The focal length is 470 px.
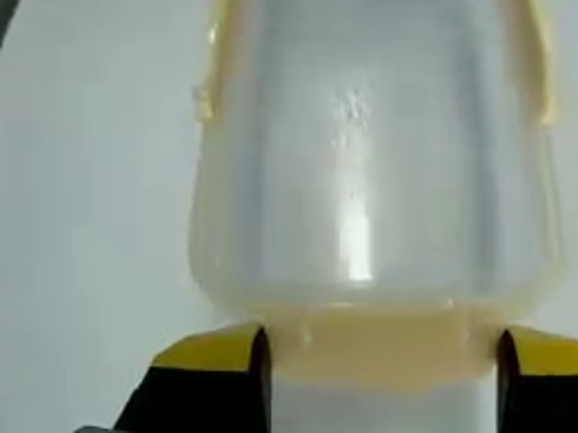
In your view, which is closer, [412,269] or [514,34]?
[412,269]

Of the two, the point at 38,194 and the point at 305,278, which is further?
the point at 38,194

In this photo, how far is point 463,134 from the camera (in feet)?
0.660

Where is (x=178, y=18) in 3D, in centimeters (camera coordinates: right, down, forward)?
(-6.4, -10.5, 23.9)

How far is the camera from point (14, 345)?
0.664 ft

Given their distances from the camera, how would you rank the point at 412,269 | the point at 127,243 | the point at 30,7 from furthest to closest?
the point at 30,7
the point at 127,243
the point at 412,269

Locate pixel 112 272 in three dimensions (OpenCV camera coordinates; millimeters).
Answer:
(-82, 28, 207)

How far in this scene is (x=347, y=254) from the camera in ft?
0.634

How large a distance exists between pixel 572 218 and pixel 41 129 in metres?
0.273

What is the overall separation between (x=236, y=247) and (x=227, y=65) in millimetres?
90

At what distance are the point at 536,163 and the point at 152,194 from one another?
0.590 ft

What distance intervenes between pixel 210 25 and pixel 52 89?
9.9cm

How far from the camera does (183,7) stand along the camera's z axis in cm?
24.0

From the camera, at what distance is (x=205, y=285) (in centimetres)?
20.1

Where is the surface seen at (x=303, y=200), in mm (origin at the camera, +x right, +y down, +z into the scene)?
(6, -7, 202)

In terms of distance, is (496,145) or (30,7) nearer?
(496,145)

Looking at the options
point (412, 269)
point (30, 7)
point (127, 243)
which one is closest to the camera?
point (412, 269)

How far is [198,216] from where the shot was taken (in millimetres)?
209

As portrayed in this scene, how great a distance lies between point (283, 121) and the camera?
21.1cm

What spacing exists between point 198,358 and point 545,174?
17.5 centimetres

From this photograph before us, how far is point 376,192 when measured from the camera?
0.657 ft

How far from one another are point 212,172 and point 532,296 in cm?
15.2

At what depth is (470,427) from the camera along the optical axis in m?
0.174
